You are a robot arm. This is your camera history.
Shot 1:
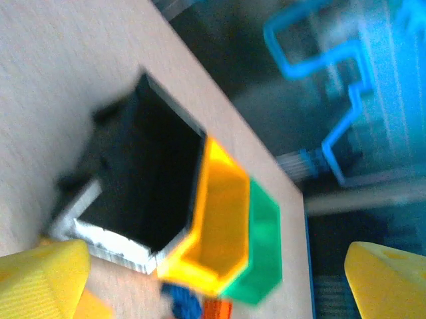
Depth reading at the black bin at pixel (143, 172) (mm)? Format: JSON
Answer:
{"answer_mm": 340}
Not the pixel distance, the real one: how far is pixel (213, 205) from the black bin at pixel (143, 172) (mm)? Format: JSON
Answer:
{"answer_mm": 141}
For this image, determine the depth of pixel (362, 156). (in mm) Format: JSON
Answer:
{"answer_mm": 731}
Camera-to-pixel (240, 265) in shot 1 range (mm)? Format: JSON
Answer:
{"answer_mm": 346}
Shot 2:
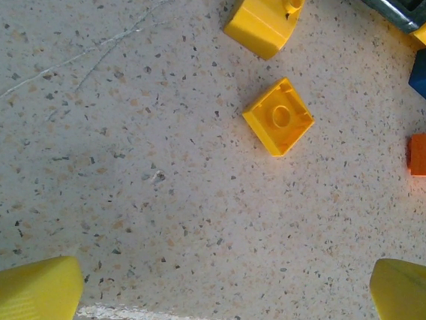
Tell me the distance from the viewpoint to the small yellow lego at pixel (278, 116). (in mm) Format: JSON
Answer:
{"answer_mm": 158}
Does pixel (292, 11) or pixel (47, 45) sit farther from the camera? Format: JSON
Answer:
{"answer": "pixel (292, 11)"}
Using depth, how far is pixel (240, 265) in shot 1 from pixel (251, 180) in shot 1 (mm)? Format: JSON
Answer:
{"answer_mm": 137}
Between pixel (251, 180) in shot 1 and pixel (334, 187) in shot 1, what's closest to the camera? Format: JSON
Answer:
{"answer": "pixel (251, 180) in shot 1"}
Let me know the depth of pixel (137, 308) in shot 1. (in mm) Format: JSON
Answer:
{"answer_mm": 286}
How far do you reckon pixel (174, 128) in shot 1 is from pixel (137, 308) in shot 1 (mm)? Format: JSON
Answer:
{"answer_mm": 216}
